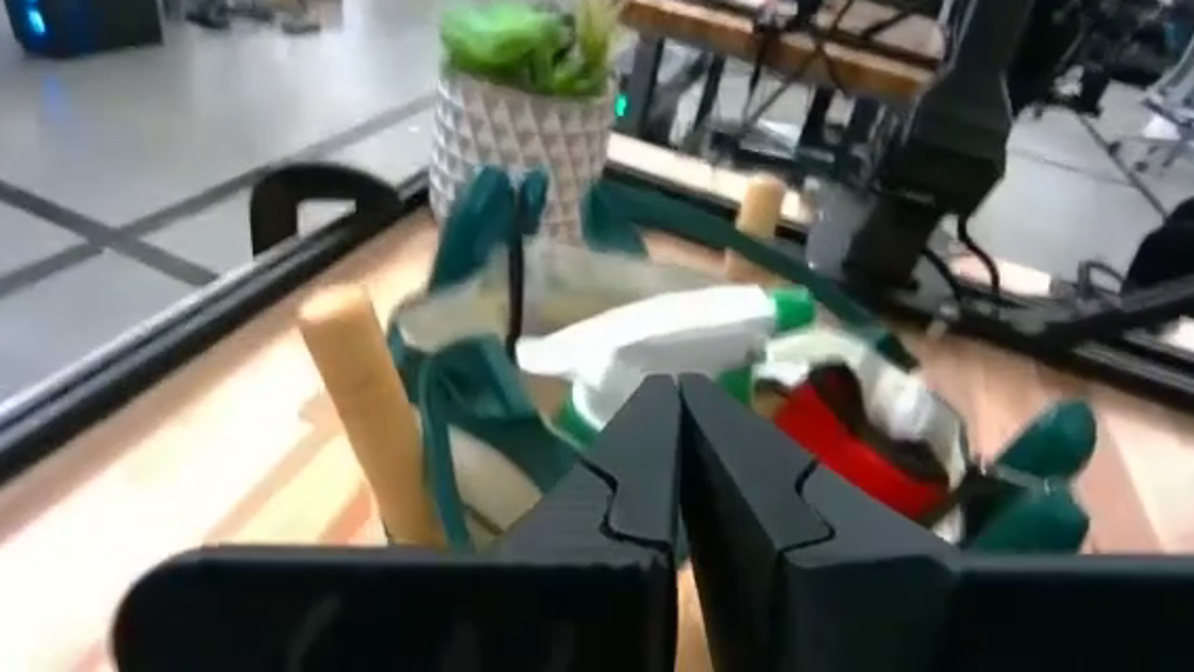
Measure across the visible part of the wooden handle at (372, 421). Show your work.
Actual span ≈ 1.7 cm
Edges: (345, 432), (410, 406)
Span in the image = √((410 − 345)² + (432 − 406)²) = 70 px
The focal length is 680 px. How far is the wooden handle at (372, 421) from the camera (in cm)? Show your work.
Depth = focal length × actual span / span in the image = 680 × 1.7 / 70 = 16.5 cm
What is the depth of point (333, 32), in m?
3.664
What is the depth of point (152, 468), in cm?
30.9
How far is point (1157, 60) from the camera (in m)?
1.209
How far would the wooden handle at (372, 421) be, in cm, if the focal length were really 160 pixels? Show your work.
Depth = focal length × actual span / span in the image = 160 × 1.7 / 70 = 3.9 cm
